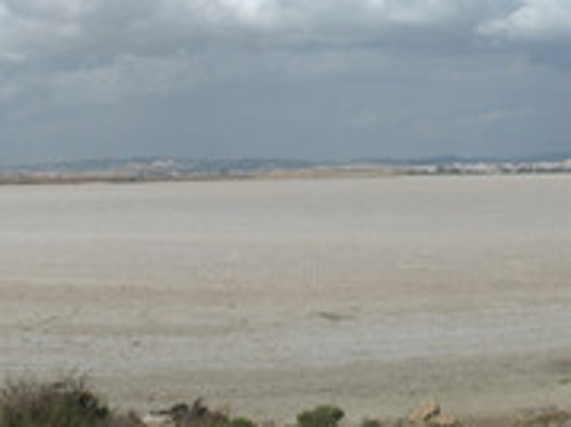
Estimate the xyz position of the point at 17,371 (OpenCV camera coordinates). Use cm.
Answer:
(-430, 255, 1970)

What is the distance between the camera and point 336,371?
19490mm

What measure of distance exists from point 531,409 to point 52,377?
7547 millimetres

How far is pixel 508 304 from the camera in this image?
89.3ft

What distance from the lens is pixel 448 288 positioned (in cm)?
3039

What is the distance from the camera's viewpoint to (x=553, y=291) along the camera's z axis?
29364mm

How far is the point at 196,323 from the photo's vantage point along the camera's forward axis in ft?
81.7

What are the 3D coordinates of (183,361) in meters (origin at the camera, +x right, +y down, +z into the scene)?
(-1.70, 2.53, 20.64)

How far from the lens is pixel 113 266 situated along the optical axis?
120ft

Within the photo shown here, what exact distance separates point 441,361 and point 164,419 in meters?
6.68

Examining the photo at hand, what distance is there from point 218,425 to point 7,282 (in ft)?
70.3

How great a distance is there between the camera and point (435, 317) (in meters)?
25.4

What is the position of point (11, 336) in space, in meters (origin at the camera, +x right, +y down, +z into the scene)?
(-5.24, 2.35, 23.41)

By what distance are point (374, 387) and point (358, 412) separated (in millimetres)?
1892

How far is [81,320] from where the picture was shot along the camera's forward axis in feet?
83.5

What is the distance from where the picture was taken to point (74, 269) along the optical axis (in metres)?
35.8

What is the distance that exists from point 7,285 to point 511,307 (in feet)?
44.0
